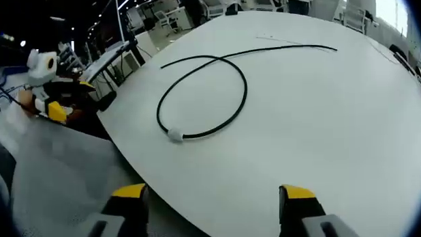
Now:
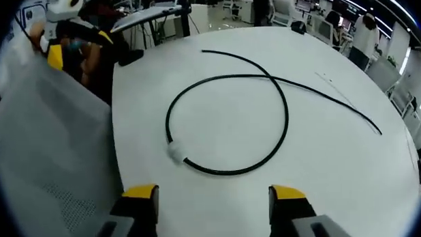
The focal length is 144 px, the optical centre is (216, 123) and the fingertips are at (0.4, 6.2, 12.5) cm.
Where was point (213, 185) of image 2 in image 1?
[208, 143]
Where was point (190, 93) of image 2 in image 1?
[167, 98]
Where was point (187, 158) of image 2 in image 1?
[184, 134]
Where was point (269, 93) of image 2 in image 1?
[223, 69]
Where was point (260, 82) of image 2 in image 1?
[213, 65]
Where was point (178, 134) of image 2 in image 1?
[170, 124]
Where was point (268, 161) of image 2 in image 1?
[241, 111]
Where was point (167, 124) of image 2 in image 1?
[160, 124]
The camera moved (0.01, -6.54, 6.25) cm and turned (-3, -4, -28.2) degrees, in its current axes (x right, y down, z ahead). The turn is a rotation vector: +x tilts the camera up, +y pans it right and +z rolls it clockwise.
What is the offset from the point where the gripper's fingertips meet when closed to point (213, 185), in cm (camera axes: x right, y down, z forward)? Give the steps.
Same point in image 1: (208, 143)
Lens distortion: small
Without the rotation = (208, 143) rotated by (3, 4, 28.2) degrees = (211, 132)
Disparity in y = 132 - 185 = -53 px
Pixels from centre = 132 - 123 = 9 px
Depth = (focal length × move down - pixels from centre × move ahead) / disparity = (144 × (-6.54) - 9 × 6.25) / (-53) = (-941.76 - 56.25) / (-53) = -998.01 / (-53) = 18.8 cm
Right of the camera ≈ -0.4 cm
Down from the camera ≈ 8.6 cm
From the fingertips = (right, down, depth) - fingertips = (-0.4, 8.6, 18.8) - (0.4, 6.2, 12.5) = (-0.8, 2.4, 6.3) cm
Between the fingers? no
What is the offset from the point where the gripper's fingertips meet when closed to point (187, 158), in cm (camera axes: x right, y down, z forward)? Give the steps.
Same point in image 1: (184, 134)
Lens distortion: small
Without the rotation = (184, 134) rotated by (3, 4, 28.2) degrees = (194, 113)
Disparity in y = 113 - 158 = -45 px
Pixels from centre = 113 - 123 = -10 px
Depth = (focal length × move down - pixels from centre × move ahead) / disparity = (144 × (-6.54) - (-10) × 6.25) / (-45) = (-941.76 - (-62.5)) / (-45) = -879.26 / (-45) = 19.5 cm
Right of the camera = (x - centre x) × depth / focal length = (187 - 216) × 19.5 / 144 = -3.9 cm
Down from the camera = (y - centre y) × depth / focal length = (158 - 123) × 19.5 / 144 = 4.7 cm
From the fingertips = (right, down, depth) - fingertips = (-3.9, 4.7, 19.5) - (0.4, 6.2, 12.5) = (-4.3, -1.5, 7.0) cm
Between the fingers? no
